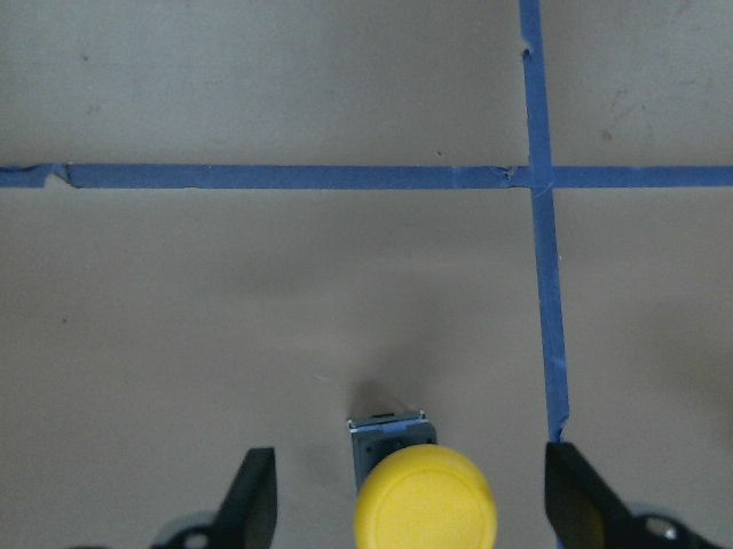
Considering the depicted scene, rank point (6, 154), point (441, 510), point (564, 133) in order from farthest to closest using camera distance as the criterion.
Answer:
point (564, 133)
point (6, 154)
point (441, 510)

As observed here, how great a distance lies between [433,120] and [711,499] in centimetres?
20.4

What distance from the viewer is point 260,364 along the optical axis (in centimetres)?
21.4

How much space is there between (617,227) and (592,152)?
0.035m

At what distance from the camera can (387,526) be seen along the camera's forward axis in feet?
0.451

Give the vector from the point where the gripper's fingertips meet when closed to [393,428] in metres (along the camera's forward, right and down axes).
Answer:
(0.044, -0.002, 0.001)

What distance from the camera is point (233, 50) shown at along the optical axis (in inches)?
8.91

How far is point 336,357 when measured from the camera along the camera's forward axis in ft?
0.714

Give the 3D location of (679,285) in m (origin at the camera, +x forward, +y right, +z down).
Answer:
(0.238, 0.139, 0.005)

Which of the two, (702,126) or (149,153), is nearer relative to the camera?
(149,153)

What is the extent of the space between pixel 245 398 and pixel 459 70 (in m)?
0.168

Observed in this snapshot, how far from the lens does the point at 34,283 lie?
207 mm

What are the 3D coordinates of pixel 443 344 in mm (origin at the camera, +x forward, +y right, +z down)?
(223, 31, 29)

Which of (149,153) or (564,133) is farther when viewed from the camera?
(564,133)

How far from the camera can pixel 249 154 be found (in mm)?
222

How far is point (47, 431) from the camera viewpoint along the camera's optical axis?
7.96 inches

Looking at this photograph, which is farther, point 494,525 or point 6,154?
point 6,154

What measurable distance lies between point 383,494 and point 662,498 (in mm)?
155

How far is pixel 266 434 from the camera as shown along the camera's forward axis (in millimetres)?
211

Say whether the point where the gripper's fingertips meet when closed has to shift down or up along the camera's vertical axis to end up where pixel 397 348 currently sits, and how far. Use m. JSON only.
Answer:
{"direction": "up", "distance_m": 0.027}

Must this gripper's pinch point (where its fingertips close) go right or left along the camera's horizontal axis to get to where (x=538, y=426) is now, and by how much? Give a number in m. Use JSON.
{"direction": "right", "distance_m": 0.060}

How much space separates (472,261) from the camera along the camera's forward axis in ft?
0.749

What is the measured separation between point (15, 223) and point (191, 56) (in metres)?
0.098

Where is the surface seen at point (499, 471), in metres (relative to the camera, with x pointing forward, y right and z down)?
(0.220, 0.054, 0.082)

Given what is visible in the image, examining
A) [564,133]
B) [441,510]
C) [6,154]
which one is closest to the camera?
[441,510]

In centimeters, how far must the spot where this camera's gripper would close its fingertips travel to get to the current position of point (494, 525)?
3.0
